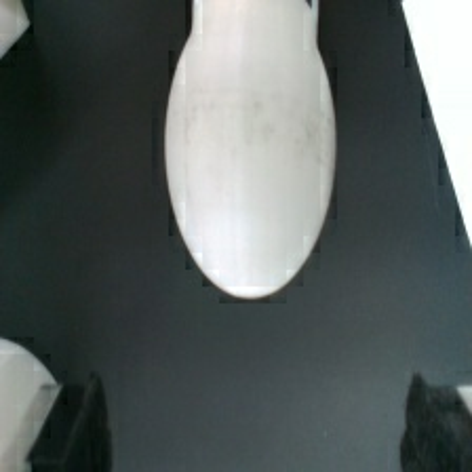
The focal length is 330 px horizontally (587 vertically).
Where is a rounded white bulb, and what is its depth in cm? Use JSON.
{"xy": [253, 159], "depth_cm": 9.3}
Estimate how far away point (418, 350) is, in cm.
16.0
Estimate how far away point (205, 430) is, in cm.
16.0
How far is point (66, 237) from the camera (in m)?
0.153
